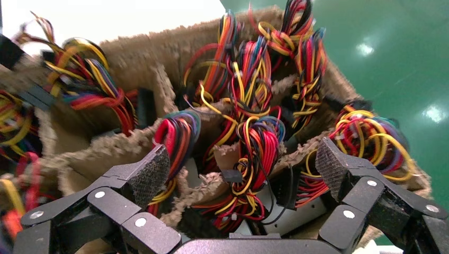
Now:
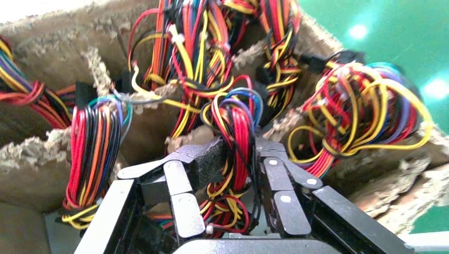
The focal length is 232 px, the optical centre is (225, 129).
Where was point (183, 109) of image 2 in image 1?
[231, 123]
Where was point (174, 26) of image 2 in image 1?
[236, 64]
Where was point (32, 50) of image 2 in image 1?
[116, 62]
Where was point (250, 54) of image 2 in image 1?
[282, 85]
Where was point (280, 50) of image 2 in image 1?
[308, 87]
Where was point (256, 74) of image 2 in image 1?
[282, 99]
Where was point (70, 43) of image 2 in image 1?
[143, 59]
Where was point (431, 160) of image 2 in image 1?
[408, 185]
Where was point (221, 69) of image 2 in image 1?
[263, 98]
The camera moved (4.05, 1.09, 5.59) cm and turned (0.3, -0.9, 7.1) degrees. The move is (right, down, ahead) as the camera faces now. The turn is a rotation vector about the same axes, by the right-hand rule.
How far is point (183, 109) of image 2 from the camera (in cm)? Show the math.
In image 1: (231, 123)
Lens distortion: small
Corrected for the turn = (231, 123) rotated by (-0.3, 0.9, -7.1) degrees = (234, 123)
Parallax in x = 234 - 183 = 51 px
Pixels from centre = 234 - 225 = 9 px
Depth = (focal length · move right - pixels from centre · move ahead) / parallax = (232 · 4.05 - 9 · 5.59) / 51 = (939.6 - 50.31) / 51 = 889.29 / 51 = 17.4 cm
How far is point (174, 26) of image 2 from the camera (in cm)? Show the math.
In image 1: (236, 64)
Lens distortion: small
Corrected for the turn = (236, 64) rotated by (-0.3, 0.9, -7.1) degrees = (232, 64)
Parallax in x = 232 - 174 = 58 px
Pixels from centre = 232 - 225 = 7 px
Depth = (focal length · move right - pixels from centre · move ahead) / parallax = (232 · 4.05 - 7 · 5.59) / 58 = (939.6 - 39.13) / 58 = 900.47 / 58 = 15.5 cm
